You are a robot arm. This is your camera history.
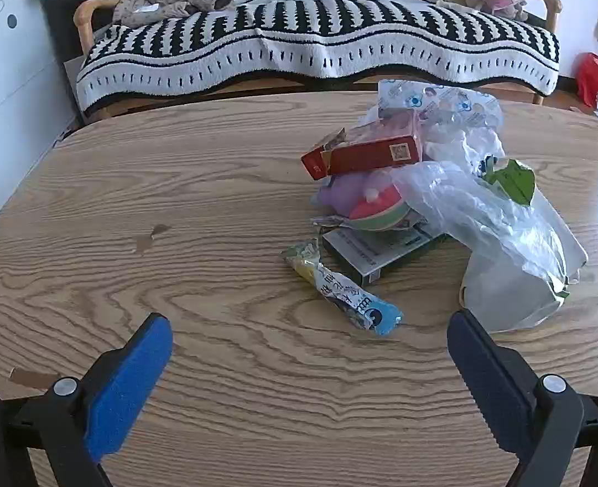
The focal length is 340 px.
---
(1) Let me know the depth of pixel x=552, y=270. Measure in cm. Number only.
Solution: 15.6
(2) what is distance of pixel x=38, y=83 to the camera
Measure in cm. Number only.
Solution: 103.4
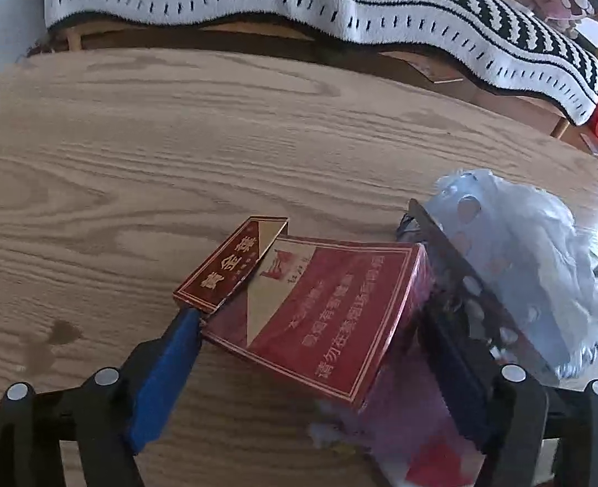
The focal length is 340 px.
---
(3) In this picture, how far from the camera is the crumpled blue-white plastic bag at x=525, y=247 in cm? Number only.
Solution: 12.6
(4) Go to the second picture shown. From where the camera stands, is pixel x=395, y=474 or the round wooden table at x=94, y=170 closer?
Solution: pixel x=395, y=474
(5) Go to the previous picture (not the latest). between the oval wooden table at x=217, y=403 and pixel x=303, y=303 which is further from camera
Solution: pixel x=303, y=303
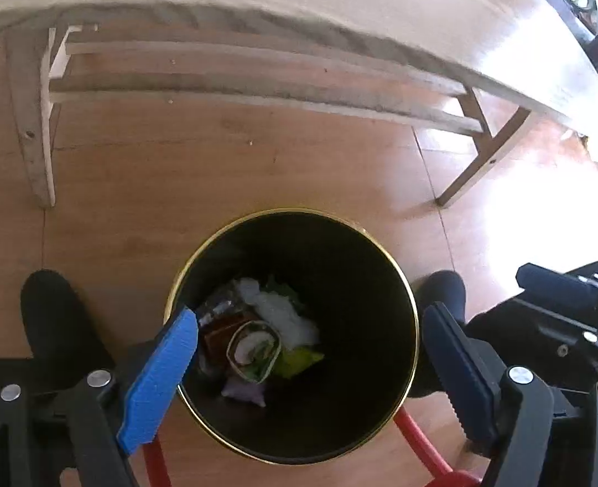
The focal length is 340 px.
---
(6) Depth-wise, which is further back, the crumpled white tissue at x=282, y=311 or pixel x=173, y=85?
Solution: crumpled white tissue at x=282, y=311
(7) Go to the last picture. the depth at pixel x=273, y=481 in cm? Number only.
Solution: 47.3
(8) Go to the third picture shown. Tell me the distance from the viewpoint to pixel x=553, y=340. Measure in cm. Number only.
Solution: 11.1
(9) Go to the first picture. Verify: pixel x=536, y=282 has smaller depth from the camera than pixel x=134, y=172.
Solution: Yes
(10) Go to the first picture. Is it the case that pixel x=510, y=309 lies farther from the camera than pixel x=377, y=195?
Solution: No
